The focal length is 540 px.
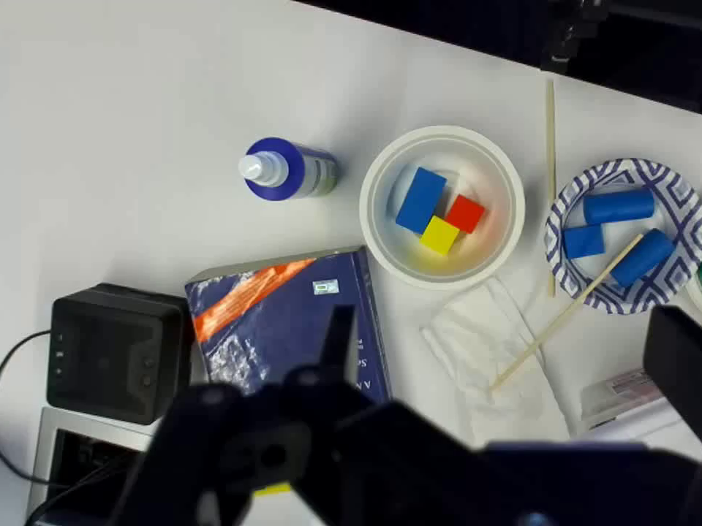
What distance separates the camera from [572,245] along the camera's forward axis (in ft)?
1.684

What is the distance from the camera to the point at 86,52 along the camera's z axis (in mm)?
599

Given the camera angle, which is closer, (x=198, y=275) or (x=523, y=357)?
(x=523, y=357)

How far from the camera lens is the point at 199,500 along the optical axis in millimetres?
84

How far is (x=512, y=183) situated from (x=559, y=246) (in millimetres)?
79

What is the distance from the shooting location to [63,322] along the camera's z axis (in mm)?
558

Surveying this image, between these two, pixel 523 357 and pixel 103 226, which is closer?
pixel 523 357

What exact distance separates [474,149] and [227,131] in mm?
261

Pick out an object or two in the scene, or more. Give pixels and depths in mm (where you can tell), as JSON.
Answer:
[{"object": "lid", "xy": [669, 432]}, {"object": "patterned dish", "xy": [692, 218], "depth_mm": 479}, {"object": "container", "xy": [619, 399], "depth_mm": 471}]

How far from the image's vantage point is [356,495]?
98 millimetres

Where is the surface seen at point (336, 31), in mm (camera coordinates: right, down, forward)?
(-14, -234, 547)

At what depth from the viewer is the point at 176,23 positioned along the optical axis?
577 millimetres

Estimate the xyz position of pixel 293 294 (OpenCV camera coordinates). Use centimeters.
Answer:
(-5.6, 3.1, 54.5)

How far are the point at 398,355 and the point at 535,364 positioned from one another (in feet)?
0.477

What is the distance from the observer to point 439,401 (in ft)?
1.906

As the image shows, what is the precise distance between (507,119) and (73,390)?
20.29 inches

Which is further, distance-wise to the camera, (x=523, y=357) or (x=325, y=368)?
(x=523, y=357)

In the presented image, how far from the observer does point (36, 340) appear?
0.661m
